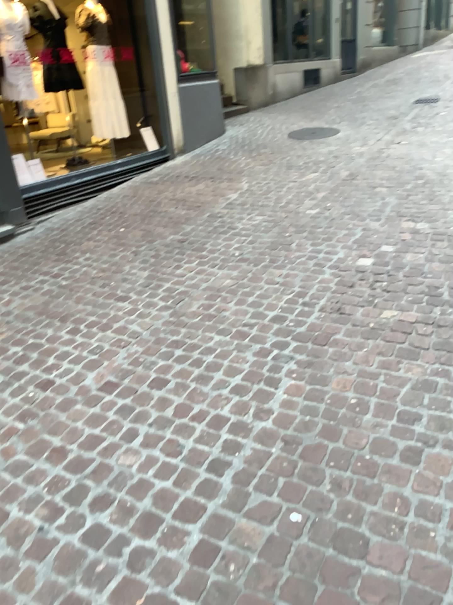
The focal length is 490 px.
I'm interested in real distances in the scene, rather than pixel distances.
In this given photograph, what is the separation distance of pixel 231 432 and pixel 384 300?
128 centimetres

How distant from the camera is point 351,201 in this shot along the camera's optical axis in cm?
435

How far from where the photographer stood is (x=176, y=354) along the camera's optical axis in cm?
259

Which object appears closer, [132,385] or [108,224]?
[132,385]

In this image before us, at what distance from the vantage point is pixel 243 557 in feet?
4.97

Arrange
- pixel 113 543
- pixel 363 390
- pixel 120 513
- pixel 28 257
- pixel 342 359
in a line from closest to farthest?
pixel 113 543 < pixel 120 513 < pixel 363 390 < pixel 342 359 < pixel 28 257

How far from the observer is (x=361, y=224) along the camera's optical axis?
3.86m

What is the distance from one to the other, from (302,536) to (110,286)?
2.30m

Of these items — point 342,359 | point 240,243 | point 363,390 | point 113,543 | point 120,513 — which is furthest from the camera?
point 240,243

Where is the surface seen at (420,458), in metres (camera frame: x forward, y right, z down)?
(1.78, 0.70, 0.58)

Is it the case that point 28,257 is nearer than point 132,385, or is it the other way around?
point 132,385

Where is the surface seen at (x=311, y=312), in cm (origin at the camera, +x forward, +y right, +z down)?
(280, 49, 9)

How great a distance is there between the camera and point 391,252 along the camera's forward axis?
333 centimetres

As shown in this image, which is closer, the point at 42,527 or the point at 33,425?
the point at 42,527

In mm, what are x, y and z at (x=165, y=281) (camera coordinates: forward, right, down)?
(3408, -415, -101)

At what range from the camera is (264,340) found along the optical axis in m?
2.61

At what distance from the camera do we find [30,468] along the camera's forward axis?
6.50 ft

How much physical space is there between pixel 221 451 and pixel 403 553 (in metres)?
0.73

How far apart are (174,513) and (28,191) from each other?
3.93 metres

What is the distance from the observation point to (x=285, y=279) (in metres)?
3.22

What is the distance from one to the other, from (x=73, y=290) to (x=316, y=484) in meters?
2.30

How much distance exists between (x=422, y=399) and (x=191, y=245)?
2.34m

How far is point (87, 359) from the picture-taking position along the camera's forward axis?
2.64 metres
